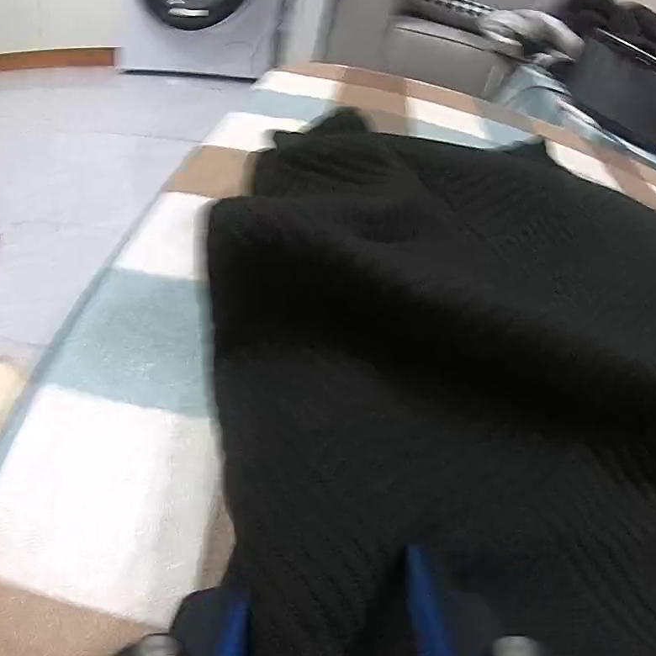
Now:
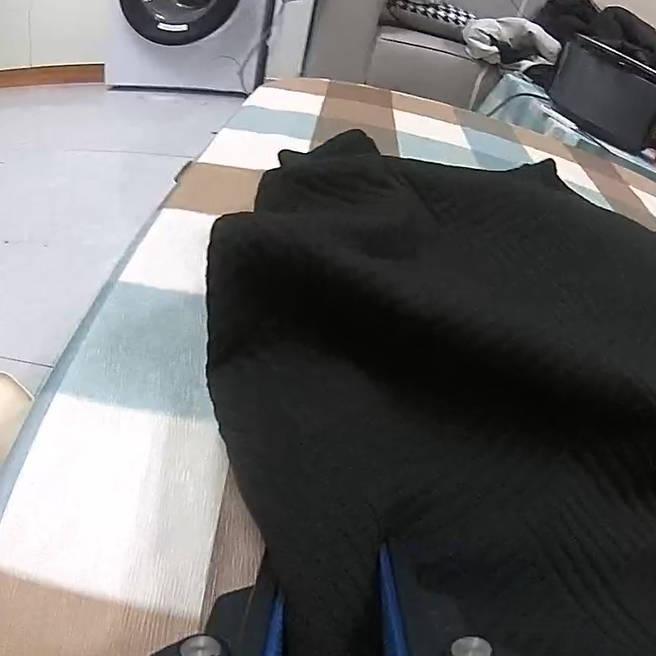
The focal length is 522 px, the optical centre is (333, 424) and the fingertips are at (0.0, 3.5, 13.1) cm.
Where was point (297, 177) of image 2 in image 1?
[292, 158]
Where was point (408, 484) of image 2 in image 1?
[414, 478]
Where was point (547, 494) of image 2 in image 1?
[557, 485]
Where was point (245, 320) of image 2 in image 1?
[240, 309]
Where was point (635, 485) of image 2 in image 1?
[648, 475]
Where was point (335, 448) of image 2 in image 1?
[338, 448]
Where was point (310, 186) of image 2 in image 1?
[310, 167]
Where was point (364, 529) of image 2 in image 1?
[369, 526]
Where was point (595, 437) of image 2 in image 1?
[601, 425]
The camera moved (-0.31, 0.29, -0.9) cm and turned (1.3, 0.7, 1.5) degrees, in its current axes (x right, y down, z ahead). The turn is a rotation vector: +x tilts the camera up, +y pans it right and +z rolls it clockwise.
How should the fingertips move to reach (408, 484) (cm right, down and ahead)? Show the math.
Match in image 1: (414, 478)
Lens distortion: small
Without the rotation = (414, 478) rotated by (-1.3, -0.7, -1.5) degrees = (409, 488)
Disparity in y = 488 - 484 = 4 px, too small to triangulate
Depth by eye ≈ 15.4 cm
Right of the camera = (x - centre x) * depth / focal length = (408 - 333) * 15.4 / 522 = 2.2 cm
Down from the camera = (y - centre y) * depth / focal length = (484 - 424) * 15.4 / 522 = 1.8 cm
Offset = (right, down, depth) - fingertips = (2.2, 1.8, 15.4) - (0.0, 3.5, 13.1) = (2.2, -1.7, 2.3) cm
Would closing now pinch that exact spot? no
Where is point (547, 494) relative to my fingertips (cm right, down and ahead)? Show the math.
Match in image 1: (557, 485)
Lens distortion: too large to triangulate
Depth by eye ≈ 15.7 cm
Right of the camera ≈ 6.9 cm
Down from the camera ≈ 2.2 cm
Offset = (right, down, depth) - fingertips = (6.9, 2.2, 15.7) - (0.0, 3.5, 13.1) = (6.9, -1.3, 2.6) cm
Would closing now pinch that exact spot? no
